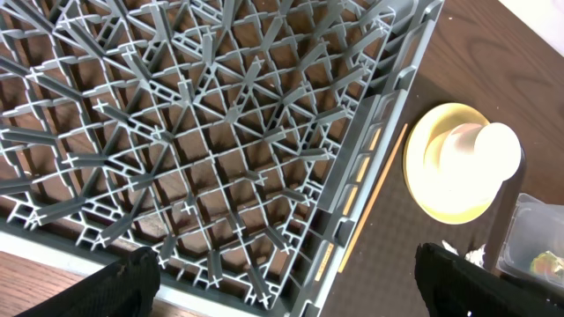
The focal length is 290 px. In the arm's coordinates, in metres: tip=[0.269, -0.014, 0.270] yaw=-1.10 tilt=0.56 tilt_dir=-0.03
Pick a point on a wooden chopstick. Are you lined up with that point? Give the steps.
Wooden chopstick: at (400, 137)
Where the gripper would land: (219, 191)
Gap right in the picture ≈ 0.265 m
Gap up in the picture ≈ 0.077 m
Picture right, in the arm's axes = (cos(yaw), sin(yaw)) = (cos(-1.10), sin(-1.10)) = (0.454, -0.891)
Picture up, in the arm's axes = (-sin(yaw), cos(yaw)) = (0.891, 0.454)
Move = gap right × picture right + gap up × picture up = 0.265 × (0.454, -0.891) + 0.077 × (0.891, 0.454) = (0.189, -0.201) m
Goal = tip + move = (0.269, -0.014) + (0.189, -0.201) = (0.458, -0.215) m
Length of the move = √(0.189² + (-0.201)²) = 0.276 m
Lined up (within 0.02 m)? 0.276 ≥ 0.02, so no
